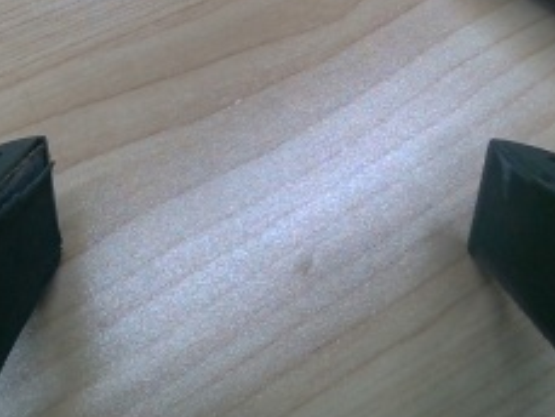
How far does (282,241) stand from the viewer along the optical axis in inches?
4.14

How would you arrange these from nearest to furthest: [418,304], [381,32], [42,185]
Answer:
[42,185] → [418,304] → [381,32]

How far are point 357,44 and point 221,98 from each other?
3.6 cm

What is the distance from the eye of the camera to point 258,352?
9.7cm

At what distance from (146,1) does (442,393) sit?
10.6 cm

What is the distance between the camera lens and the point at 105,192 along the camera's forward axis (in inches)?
4.13

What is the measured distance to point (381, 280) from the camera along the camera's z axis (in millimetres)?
105

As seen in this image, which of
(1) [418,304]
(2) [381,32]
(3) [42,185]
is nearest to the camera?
(3) [42,185]

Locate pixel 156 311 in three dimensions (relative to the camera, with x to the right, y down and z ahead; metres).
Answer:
(-0.023, 0.019, 0.098)

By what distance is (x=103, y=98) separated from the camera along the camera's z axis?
113mm

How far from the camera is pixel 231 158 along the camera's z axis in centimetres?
11.1

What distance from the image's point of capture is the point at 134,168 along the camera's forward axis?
10.7 cm

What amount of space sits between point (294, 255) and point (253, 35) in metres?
0.05

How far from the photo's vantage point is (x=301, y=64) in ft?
0.40

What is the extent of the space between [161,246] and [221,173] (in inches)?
0.78

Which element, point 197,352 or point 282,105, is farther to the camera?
point 282,105

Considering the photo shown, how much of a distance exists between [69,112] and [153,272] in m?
0.04

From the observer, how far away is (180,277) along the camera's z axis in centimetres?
10.0

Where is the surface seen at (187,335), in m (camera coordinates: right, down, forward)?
(-0.017, 0.023, 0.097)

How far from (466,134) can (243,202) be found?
0.170ft

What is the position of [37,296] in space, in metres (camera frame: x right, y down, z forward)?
(-0.040, 0.015, 0.084)
